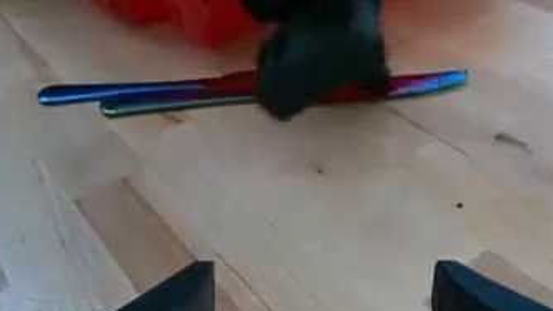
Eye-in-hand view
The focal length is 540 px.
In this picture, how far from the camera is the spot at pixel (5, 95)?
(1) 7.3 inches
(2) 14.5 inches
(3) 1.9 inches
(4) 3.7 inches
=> 2
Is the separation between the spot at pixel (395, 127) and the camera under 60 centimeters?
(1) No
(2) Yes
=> 2
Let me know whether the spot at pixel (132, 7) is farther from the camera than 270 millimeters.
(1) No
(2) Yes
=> 2
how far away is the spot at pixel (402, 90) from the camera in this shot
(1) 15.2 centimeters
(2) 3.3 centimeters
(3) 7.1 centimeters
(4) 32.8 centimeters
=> 4
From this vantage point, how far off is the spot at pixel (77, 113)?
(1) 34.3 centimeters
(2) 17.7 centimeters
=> 1
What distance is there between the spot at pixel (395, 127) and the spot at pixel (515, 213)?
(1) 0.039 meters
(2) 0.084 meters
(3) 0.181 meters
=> 2
